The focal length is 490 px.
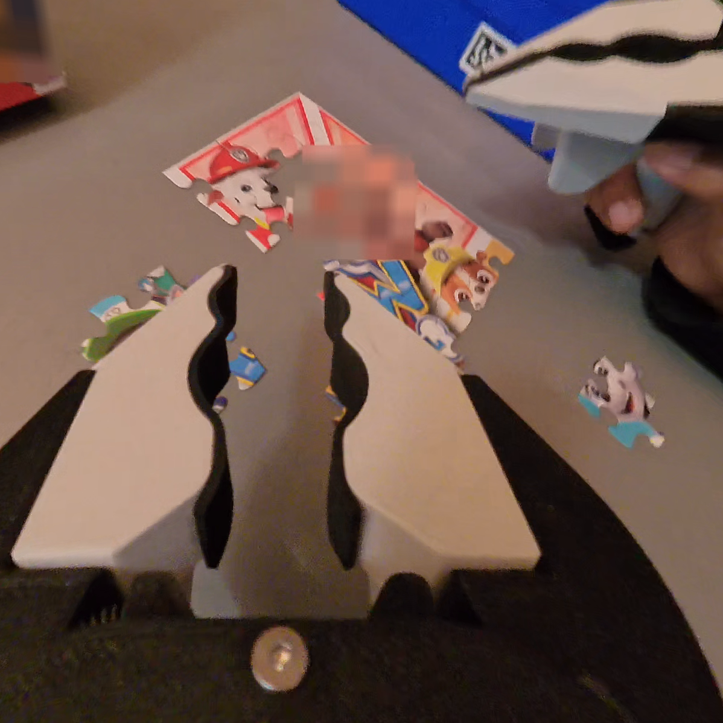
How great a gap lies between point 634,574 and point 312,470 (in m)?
0.135

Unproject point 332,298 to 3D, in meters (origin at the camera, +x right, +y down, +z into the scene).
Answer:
(-0.008, -0.017, 0.127)

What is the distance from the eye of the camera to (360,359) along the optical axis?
0.331ft

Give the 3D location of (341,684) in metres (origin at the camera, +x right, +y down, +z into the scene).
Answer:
(-0.003, 0.032, 0.051)

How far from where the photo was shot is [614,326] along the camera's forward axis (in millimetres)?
301

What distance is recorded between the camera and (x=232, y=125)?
25.9 centimetres

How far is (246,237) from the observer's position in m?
0.229

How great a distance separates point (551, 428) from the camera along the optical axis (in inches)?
9.80

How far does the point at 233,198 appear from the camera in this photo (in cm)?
23.6

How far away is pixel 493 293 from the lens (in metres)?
0.277

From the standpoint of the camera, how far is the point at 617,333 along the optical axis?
11.76 inches

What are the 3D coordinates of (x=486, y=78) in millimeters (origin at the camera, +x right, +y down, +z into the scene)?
(45, -107, 184)

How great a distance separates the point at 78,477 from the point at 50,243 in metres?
0.164

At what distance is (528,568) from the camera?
2.73 inches
